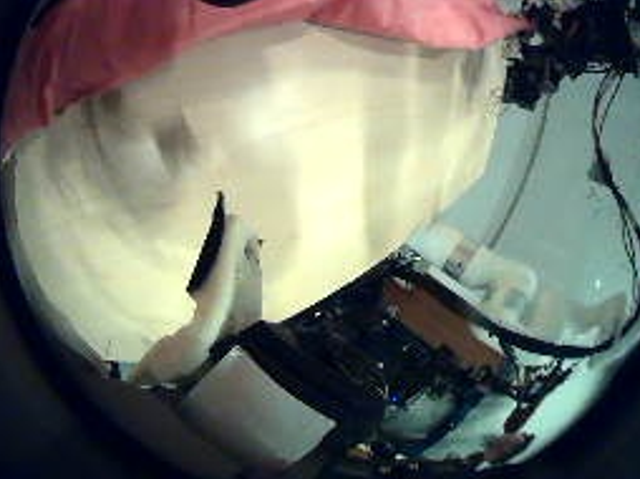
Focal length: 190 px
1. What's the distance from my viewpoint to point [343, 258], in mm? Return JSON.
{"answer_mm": 272}
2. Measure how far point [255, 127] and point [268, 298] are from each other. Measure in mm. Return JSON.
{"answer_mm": 200}
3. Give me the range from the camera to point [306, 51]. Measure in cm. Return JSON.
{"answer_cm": 8.6}
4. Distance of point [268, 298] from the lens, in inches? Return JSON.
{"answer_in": 9.7}
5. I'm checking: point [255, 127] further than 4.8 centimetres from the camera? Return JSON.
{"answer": true}
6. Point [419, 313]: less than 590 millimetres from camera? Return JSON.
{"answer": false}
